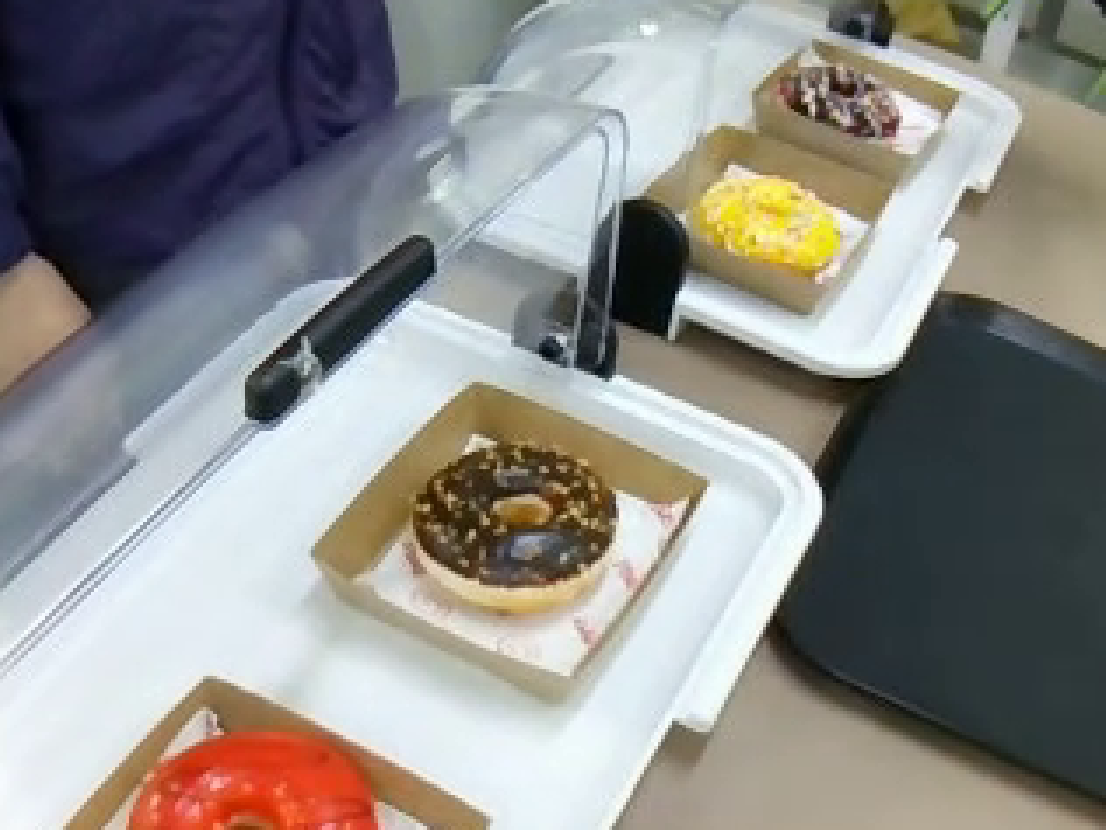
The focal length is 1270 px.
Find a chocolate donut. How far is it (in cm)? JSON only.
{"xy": [519, 523], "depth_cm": 57.0}
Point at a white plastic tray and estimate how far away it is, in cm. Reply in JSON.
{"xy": [215, 597], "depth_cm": 54.9}
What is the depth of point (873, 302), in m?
0.756
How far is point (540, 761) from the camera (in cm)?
50.8
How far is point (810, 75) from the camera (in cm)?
89.5
